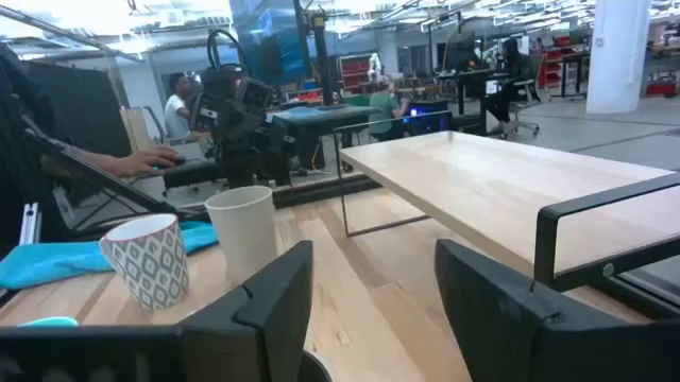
### Which is nearer to the camera, would you say: the spot at (638, 263) or the spot at (391, 224)?
the spot at (638, 263)

### Is the spot at (599, 62) at a shallower depth than the spot at (436, 350)?
no

### Camera distance of the spot at (125, 94)?
roughly 416.5 cm

### Quick one: depth of the spot at (514, 188)?
roughly 28.8 cm

### I want to know how far the spot at (243, 310) is from the camera.
roughly 6.3 cm

### Determine the distance from the spot at (125, 94) to the spot at (638, 263).
roughly 501.1 cm

